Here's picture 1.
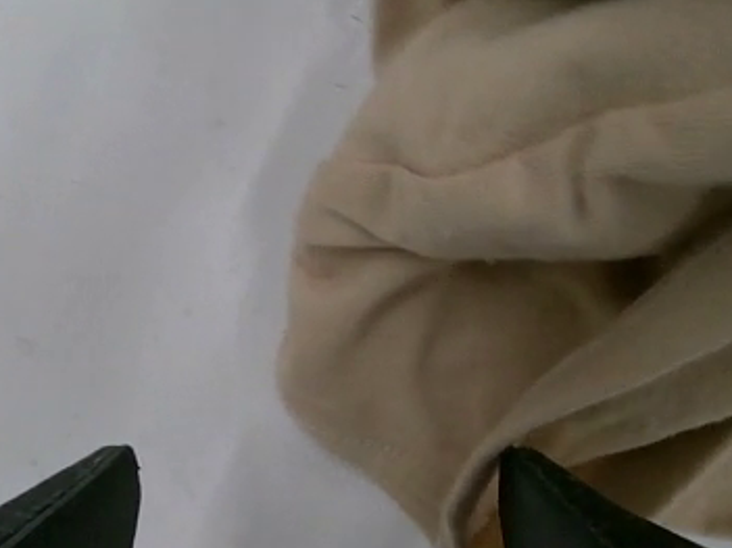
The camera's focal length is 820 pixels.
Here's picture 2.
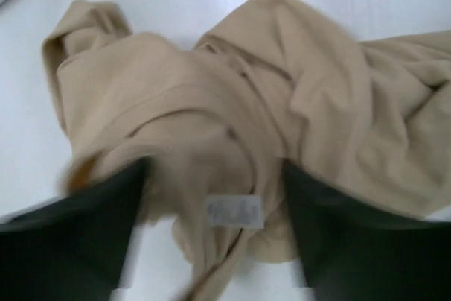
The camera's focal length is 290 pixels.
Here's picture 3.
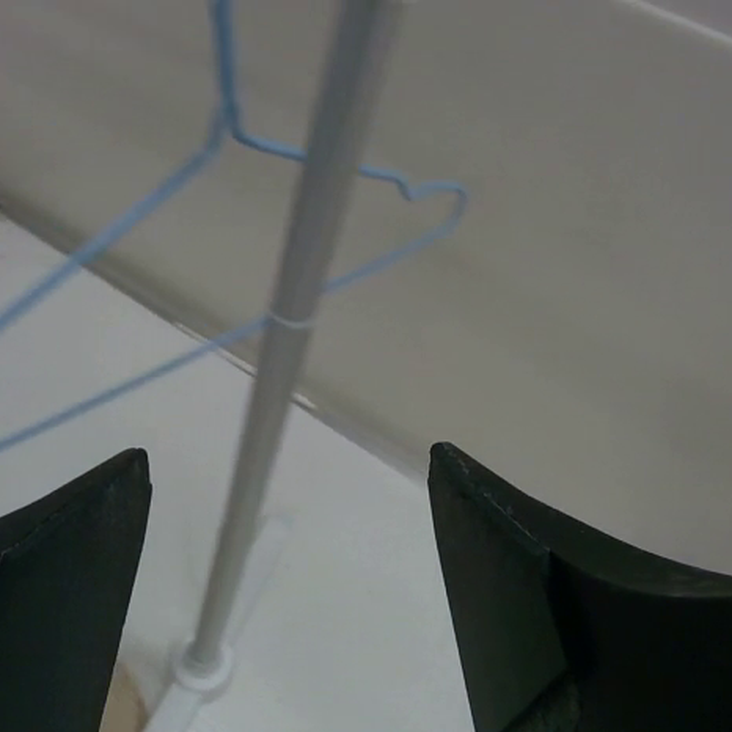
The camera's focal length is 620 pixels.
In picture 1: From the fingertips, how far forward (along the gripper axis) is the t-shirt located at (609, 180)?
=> 18 millimetres.
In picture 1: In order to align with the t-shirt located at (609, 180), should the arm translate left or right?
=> Right.
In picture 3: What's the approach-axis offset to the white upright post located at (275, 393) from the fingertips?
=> 101 millimetres.
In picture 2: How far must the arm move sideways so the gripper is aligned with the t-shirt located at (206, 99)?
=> 4 millimetres to the left.
